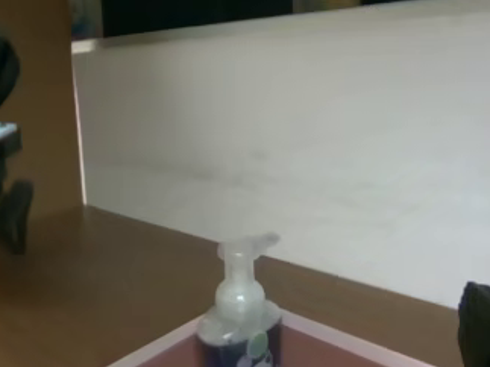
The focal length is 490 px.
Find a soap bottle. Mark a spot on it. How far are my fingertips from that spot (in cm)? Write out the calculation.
Where the fingertips would meet: pixel (187, 318), depth ≈ 9.5 cm
Soap bottle: pixel (238, 331), depth ≈ 40.8 cm
Ahead = object depth - fingertip depth = 40.8 - 9.5 = 31.3 cm
Right of the fingertips ≈ 4.2 cm
Down from the fingertips ≈ 12.6 cm
Total distance = √(ahead² + right² + down²) = √(31.3² + 4.2² + 12.6²) = 34.0 cm
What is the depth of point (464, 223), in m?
0.598
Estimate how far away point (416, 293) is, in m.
0.653
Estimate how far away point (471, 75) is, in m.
0.570
